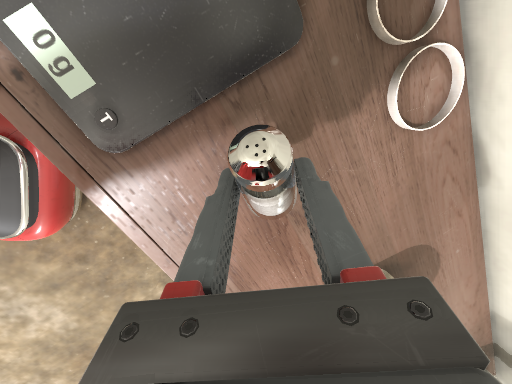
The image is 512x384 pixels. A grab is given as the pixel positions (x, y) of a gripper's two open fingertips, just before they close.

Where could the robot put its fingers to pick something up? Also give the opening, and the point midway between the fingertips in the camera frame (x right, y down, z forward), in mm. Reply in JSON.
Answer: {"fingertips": [[429, 59], [435, 33]], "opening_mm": 25, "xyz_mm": [198, -164, 266]}

